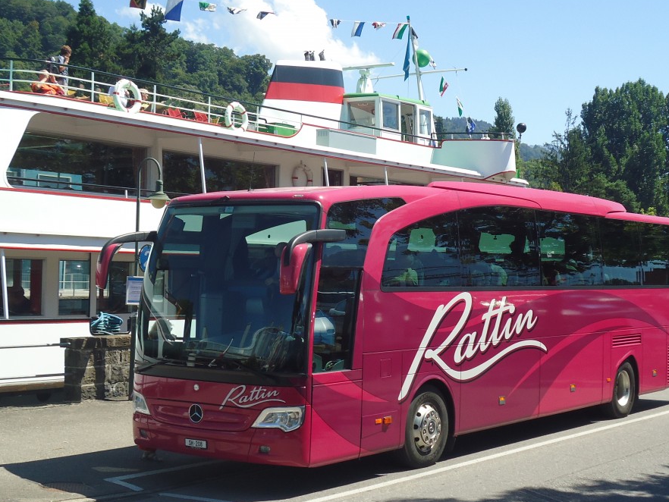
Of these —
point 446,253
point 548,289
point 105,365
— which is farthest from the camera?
point 105,365

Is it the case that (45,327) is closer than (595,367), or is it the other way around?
(595,367)

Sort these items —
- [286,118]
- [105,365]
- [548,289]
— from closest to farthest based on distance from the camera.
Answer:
[548,289], [105,365], [286,118]

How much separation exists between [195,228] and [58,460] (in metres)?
3.24

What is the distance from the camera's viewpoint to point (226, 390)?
866 centimetres

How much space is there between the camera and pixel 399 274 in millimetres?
9665

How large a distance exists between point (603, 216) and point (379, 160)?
8.81 meters

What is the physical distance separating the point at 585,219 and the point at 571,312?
1.62 meters

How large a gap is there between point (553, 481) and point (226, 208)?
4.56 meters

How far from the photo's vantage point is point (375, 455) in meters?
10.7

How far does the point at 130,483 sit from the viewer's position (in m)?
9.23

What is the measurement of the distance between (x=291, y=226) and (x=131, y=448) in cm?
397

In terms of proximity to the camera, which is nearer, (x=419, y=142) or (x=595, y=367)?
(x=595, y=367)

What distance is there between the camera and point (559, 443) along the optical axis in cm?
1183

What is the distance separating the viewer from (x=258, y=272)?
28.8 ft

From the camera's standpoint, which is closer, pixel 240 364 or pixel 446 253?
pixel 240 364

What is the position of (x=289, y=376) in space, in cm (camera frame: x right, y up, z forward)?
(-43, -121, 847)

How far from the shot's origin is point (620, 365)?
46.7 ft

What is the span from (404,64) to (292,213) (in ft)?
70.0

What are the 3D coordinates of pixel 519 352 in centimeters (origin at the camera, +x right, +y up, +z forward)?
(249, -136, 1166)

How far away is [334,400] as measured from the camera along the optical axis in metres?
8.78

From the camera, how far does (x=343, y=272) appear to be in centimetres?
899

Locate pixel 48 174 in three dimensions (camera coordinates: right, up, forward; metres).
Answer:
(-5.61, 1.50, 17.58)
